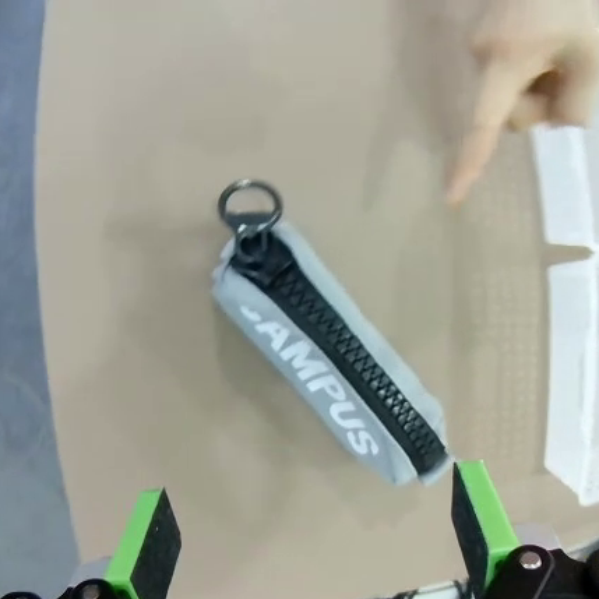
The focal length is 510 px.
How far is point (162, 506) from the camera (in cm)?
12.9
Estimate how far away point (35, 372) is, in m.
1.25
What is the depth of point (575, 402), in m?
0.38
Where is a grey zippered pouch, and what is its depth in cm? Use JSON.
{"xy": [328, 356], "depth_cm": 30.2}
